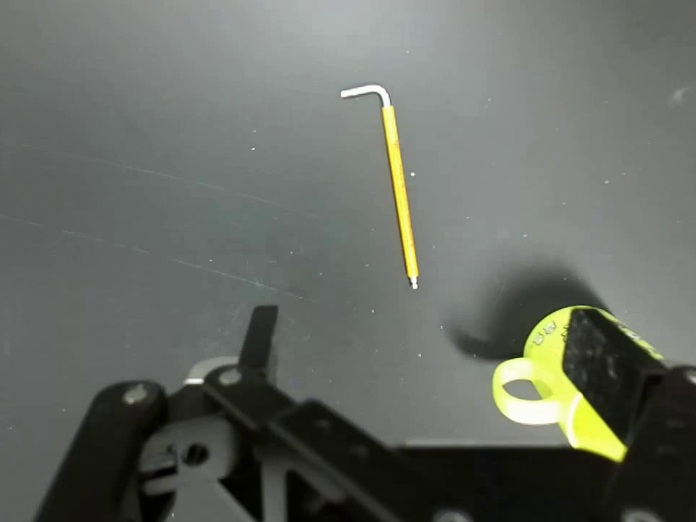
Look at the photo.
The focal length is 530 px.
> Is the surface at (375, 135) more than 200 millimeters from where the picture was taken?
yes
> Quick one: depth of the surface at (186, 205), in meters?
around 0.410 meters
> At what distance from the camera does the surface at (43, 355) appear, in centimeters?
around 45.0 centimeters
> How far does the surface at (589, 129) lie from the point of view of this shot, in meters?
around 0.397 meters
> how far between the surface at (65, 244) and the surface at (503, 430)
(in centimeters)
around 40.4 centimeters
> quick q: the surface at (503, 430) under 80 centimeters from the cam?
yes
